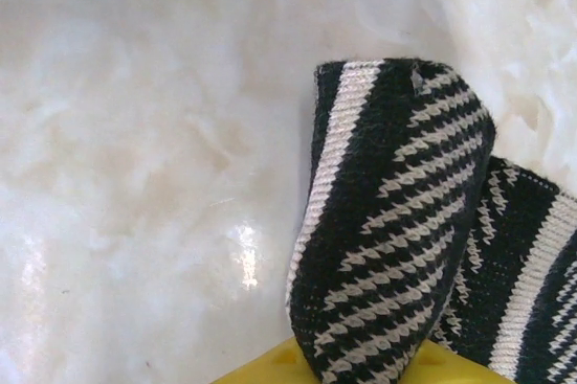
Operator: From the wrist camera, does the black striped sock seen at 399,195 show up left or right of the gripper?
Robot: right
